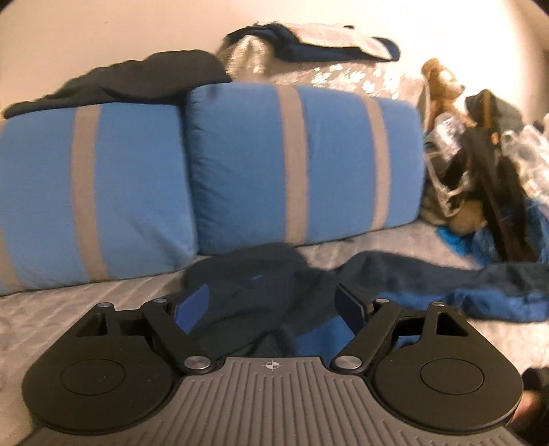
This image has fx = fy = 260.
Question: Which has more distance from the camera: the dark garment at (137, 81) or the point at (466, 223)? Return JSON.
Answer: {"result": "point at (466, 223)"}

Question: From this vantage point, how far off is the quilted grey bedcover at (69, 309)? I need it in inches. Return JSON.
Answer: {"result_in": 12.4}

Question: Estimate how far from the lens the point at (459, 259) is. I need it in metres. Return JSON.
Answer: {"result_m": 0.492}

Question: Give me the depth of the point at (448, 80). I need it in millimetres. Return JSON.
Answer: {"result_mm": 676}

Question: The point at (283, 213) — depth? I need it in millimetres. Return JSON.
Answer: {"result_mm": 471}

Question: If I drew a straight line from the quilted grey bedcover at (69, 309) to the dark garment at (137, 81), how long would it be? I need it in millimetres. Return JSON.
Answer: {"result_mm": 421}

